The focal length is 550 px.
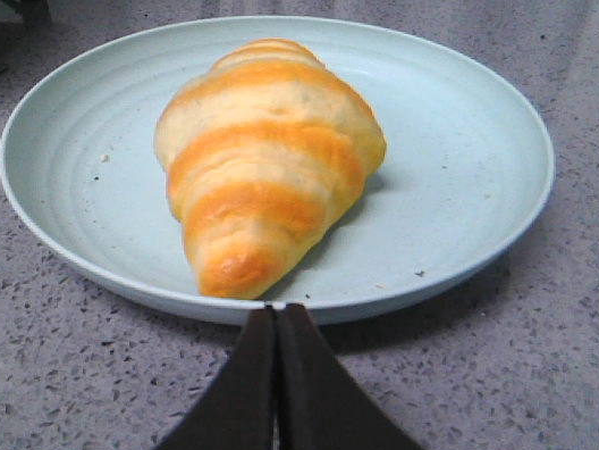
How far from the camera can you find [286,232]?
16.8 cm

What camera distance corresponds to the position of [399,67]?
0.275 m

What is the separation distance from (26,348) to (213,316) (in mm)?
58

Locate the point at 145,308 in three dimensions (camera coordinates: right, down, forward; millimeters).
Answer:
(-48, 26, 174)

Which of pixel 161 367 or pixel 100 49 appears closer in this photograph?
pixel 161 367

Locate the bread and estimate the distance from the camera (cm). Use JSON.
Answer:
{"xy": [267, 158], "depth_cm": 17.4}

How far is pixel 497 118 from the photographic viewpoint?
23.6cm

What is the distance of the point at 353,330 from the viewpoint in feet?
0.562

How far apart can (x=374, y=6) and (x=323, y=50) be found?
0.122 meters

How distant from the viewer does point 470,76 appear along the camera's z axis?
9.93 inches

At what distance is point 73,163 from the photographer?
0.728 feet

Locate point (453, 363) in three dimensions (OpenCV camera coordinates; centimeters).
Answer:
(4.4, 3.9, 16.4)

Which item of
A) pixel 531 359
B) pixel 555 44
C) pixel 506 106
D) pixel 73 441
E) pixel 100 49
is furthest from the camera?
pixel 555 44

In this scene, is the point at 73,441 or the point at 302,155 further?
the point at 302,155

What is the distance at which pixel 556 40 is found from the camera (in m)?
0.348

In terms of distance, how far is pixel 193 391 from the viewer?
153 millimetres

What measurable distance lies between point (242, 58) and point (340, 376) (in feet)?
0.488

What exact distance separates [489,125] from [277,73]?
104 mm
